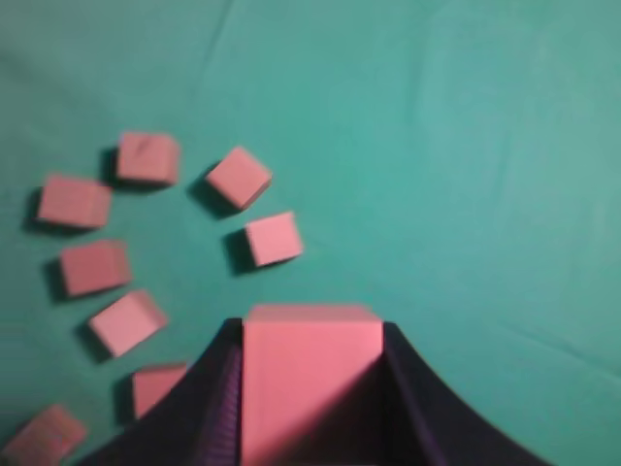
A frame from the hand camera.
Q: Edge to edge, how wide is the pink-red cube located at (x=134, y=317)?
A: 0.040 metres
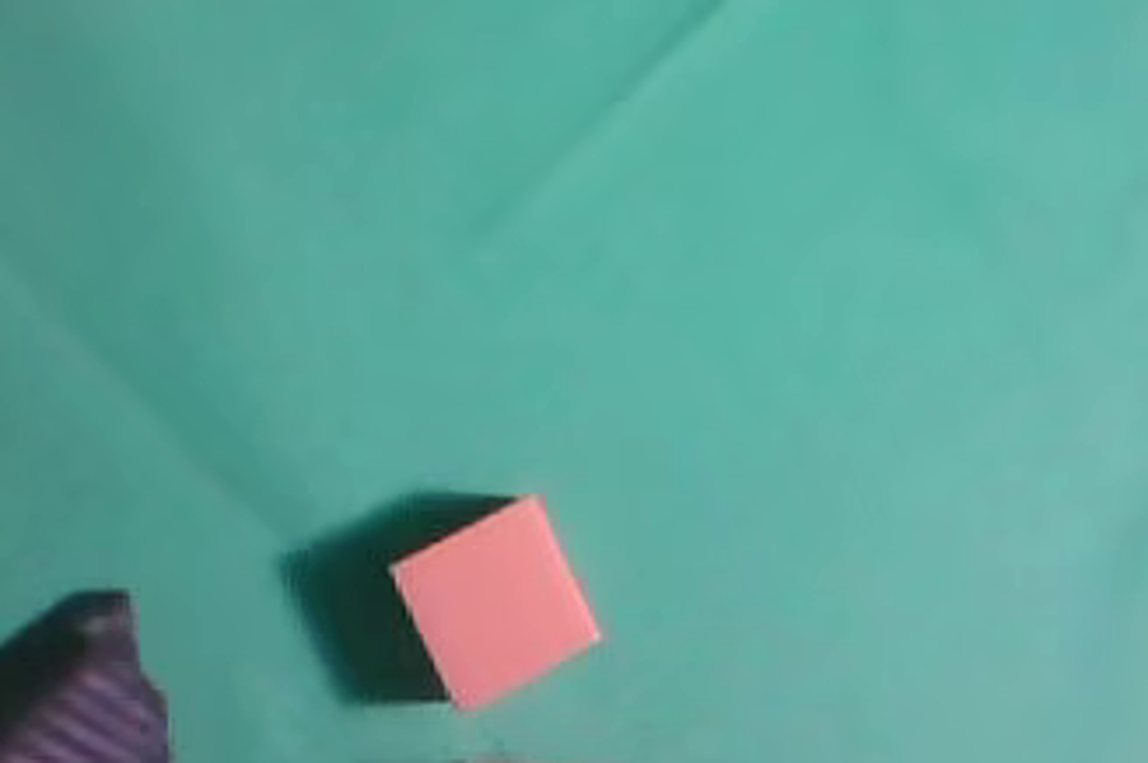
Q: Edge to edge, how wide is the cube located at (x=495, y=600)?
A: 0.028 metres
